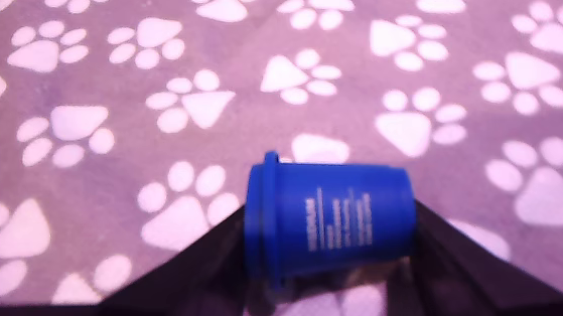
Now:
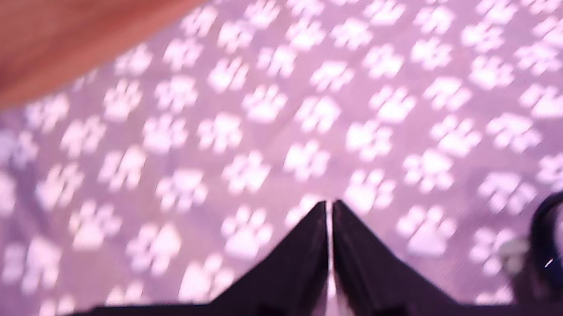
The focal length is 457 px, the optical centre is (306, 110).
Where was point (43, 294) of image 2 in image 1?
out of view
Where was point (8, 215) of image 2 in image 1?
out of view
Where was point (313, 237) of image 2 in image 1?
on the gripper
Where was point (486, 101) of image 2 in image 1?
out of view
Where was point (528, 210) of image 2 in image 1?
out of view
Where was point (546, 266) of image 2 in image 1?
out of view
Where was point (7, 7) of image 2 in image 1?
out of view
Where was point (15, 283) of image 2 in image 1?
out of view
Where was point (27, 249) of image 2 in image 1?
out of view
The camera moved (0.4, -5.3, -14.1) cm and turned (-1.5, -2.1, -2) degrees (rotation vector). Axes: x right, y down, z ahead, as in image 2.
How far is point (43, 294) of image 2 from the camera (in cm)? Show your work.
Same point in image 1: out of view, so can't triangulate
Estimated depth: about 27.4 cm
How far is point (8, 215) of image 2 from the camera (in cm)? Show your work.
Same point in image 1: out of view, so can't triangulate
Estimated depth: about 30.5 cm
